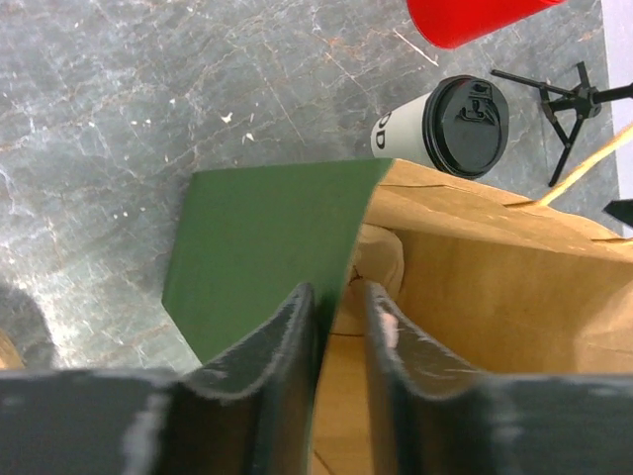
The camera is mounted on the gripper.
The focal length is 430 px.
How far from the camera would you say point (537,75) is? ~21.9 inches
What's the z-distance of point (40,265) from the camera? ~13.0 inches
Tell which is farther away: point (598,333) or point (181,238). Point (181,238)
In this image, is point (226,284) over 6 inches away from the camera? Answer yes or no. Yes
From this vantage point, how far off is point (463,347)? ~12.8 inches
